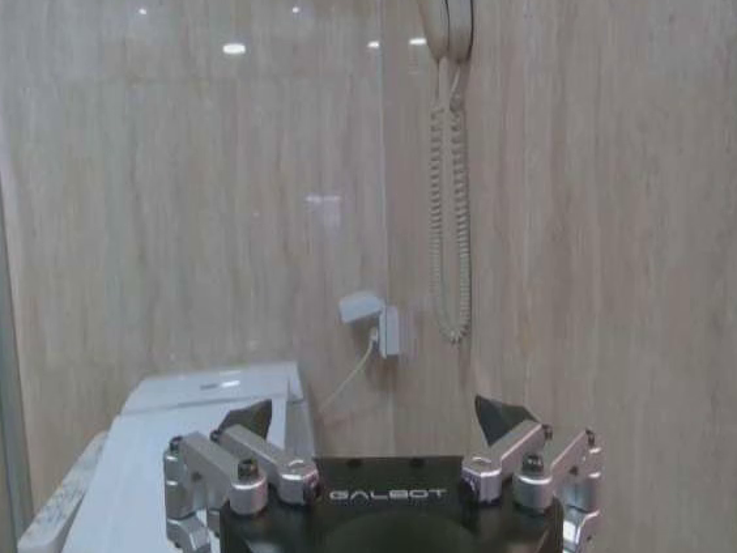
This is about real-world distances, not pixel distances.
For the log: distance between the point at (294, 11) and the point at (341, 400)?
Approximately 0.88 meters
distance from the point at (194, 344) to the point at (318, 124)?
Approximately 0.62 meters
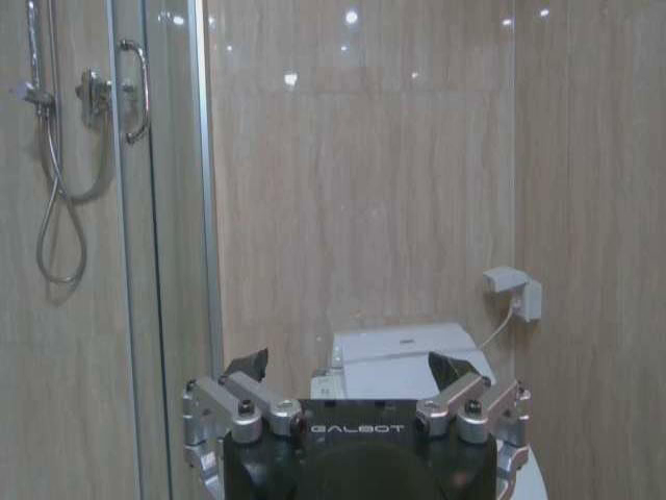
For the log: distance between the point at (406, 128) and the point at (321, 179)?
Approximately 0.35 meters
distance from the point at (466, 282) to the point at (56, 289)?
Approximately 1.45 meters
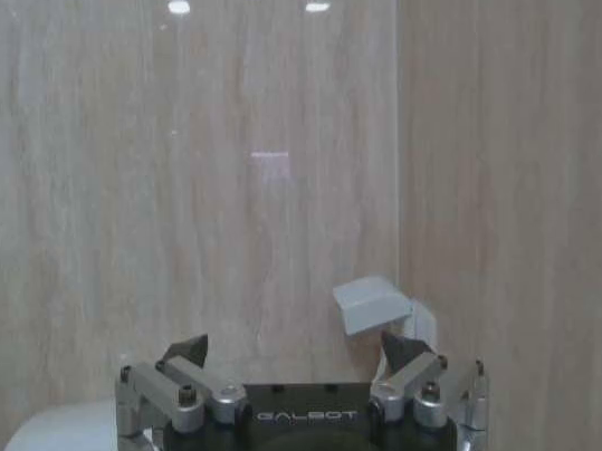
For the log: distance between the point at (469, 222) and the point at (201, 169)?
Approximately 0.40 meters
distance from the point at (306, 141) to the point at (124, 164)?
Approximately 0.30 meters
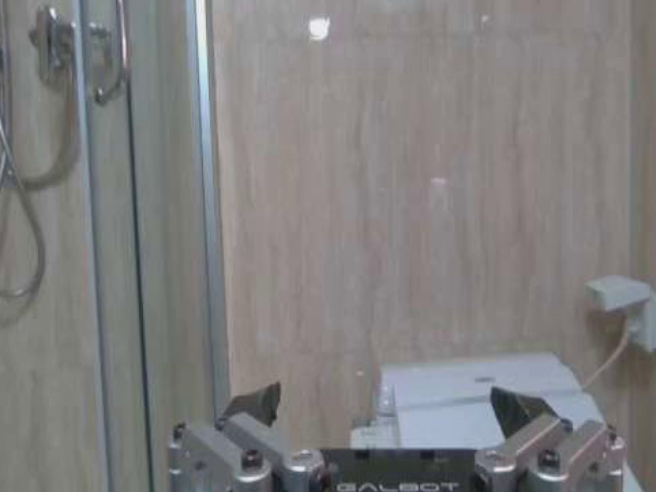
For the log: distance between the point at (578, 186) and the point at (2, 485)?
Approximately 1.62 meters
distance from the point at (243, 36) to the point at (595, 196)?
Approximately 0.99 meters
